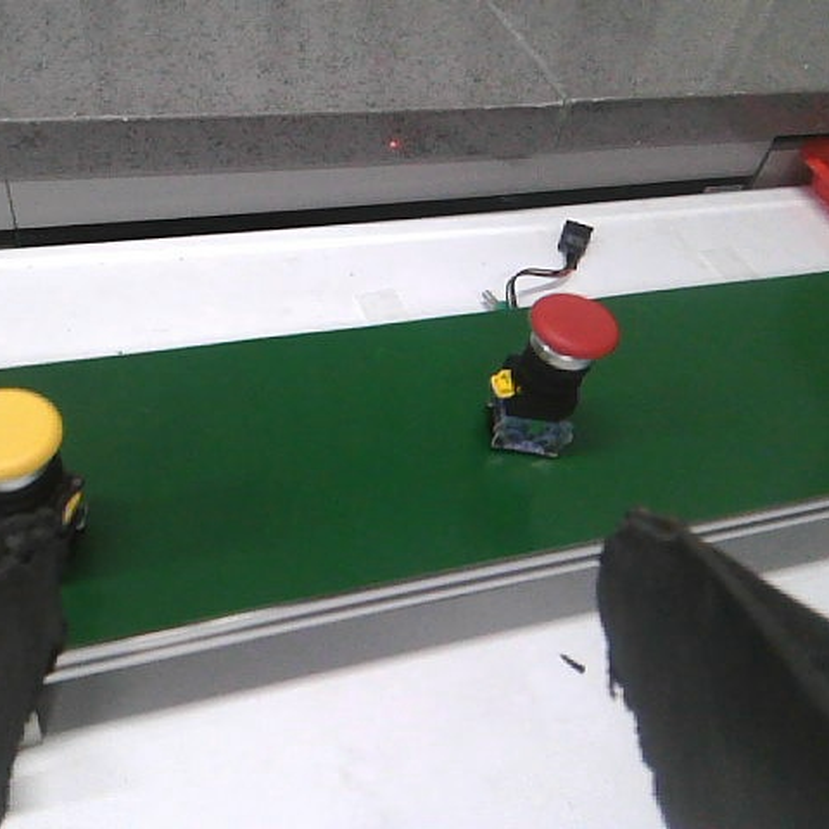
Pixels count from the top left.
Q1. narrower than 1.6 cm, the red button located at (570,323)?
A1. Nope

